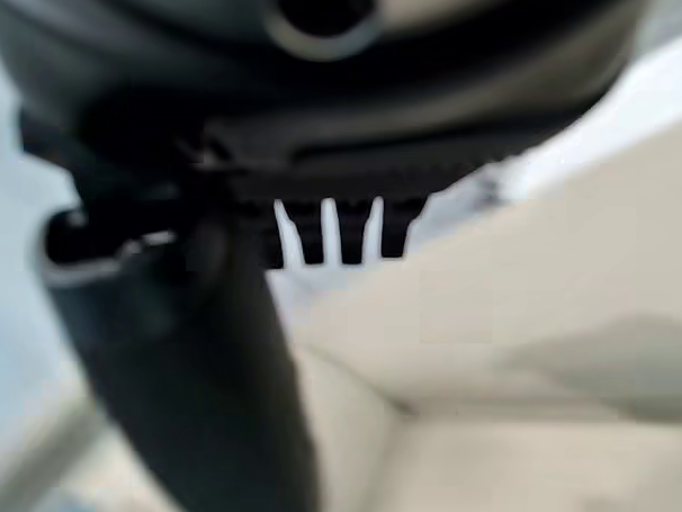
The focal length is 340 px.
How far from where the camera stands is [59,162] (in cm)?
5.6

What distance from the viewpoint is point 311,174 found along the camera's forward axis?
0.214 ft

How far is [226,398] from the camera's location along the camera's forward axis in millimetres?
68

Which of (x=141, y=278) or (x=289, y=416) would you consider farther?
(x=289, y=416)

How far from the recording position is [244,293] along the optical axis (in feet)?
0.223

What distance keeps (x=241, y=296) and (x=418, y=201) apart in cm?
5.9

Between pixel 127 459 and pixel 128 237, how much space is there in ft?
1.530

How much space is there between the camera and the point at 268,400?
7.6 cm

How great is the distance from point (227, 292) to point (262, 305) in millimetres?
11

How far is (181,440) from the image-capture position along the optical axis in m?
0.072

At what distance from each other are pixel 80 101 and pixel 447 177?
0.201ft

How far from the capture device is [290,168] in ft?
0.204

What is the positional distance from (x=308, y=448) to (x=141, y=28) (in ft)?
0.344

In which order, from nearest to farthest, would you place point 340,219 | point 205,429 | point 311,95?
1. point 311,95
2. point 205,429
3. point 340,219

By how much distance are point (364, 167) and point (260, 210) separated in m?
0.032

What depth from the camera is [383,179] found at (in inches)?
2.71

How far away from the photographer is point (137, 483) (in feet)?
1.264

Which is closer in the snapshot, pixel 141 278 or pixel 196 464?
pixel 141 278

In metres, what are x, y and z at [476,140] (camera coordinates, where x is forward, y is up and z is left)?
(0.060, 0.020, -0.024)

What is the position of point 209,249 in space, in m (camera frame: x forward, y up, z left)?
(0.062, 0.001, 0.024)

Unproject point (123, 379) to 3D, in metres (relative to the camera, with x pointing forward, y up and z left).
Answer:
(0.064, -0.023, 0.041)

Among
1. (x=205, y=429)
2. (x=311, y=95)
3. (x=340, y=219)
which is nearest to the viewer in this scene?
(x=311, y=95)

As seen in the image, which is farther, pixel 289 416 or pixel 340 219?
pixel 340 219
